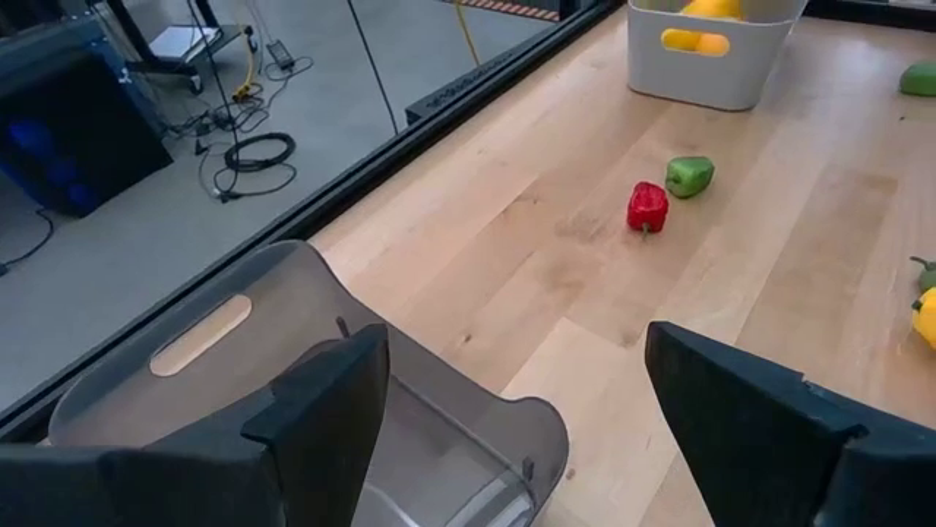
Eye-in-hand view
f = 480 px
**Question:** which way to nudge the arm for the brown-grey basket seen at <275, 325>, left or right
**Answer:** Left.

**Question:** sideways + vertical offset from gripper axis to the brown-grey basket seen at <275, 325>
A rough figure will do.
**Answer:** Left by 5in / down by 3in.

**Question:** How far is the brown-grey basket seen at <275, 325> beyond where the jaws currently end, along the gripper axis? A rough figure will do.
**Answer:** 7in.

